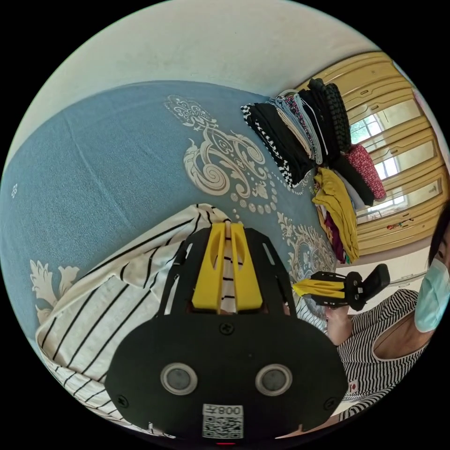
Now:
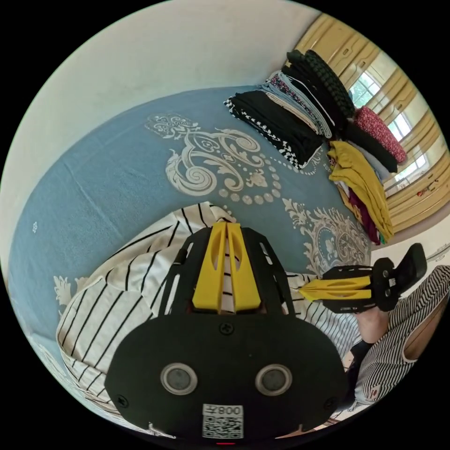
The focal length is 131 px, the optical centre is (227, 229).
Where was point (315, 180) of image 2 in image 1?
[302, 200]
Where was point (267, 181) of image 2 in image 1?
[268, 194]
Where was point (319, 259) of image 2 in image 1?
[298, 268]
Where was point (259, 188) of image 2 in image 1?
[261, 198]
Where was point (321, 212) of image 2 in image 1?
[302, 228]
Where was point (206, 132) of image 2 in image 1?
[223, 132]
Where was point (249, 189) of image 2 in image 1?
[254, 198]
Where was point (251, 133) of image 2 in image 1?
[259, 145]
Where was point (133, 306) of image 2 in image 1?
[137, 304]
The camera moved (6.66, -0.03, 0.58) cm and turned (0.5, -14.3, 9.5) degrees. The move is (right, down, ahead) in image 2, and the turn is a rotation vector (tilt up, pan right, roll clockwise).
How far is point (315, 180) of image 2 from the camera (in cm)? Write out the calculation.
In image 1: (302, 200)
Lens distortion: too large to triangulate
Depth by eye ~ 33.1 cm
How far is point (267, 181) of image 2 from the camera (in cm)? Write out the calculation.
In image 1: (268, 194)
Lens distortion: small
Without the rotation = (268, 194) rotated by (-0.5, 14.3, -9.5) degrees = (300, 181)
Parallax in x = 300 - 267 = 33 px
Pixels from centre = 300 - 227 = 73 px
Depth = (focal length * move right - pixels from centre * move ahead) / parallax = (131 * 6.66 - 73 * 0.58) / 33 = (872.46 - 42.34) / 33 = 830.12 / 33 = 25.2 cm
